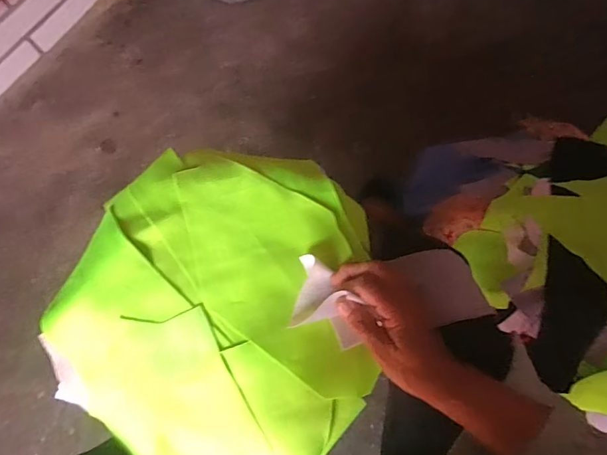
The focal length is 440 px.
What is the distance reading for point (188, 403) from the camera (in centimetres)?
41.6

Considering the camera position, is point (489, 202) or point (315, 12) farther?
point (315, 12)

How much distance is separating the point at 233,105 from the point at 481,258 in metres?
0.634

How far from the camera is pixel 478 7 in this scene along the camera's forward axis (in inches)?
40.54

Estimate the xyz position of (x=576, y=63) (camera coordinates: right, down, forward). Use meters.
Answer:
(0.766, -0.461, 1.235)

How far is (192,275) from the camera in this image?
444mm

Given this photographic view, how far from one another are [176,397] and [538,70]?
138.3cm

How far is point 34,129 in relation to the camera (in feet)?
3.339

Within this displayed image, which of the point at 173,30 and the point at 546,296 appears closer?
the point at 546,296

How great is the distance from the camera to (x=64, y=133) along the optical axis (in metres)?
1.013

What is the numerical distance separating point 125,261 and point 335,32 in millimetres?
862

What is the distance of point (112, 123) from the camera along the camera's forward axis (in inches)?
40.01

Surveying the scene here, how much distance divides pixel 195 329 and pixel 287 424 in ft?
0.406

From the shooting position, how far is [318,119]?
1.015m

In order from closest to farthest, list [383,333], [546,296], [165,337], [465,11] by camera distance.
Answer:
[383,333] → [165,337] → [546,296] → [465,11]

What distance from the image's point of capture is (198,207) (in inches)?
18.40

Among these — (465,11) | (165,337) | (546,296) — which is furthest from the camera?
(465,11)

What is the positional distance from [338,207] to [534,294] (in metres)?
0.479

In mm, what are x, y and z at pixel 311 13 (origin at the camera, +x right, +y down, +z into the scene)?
(21, -552, 1110)

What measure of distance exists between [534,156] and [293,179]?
668mm

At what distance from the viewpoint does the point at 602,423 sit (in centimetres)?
74.7

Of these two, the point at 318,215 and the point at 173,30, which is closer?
the point at 318,215

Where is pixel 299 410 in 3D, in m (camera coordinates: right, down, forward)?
(-0.004, 0.170, 0.415)
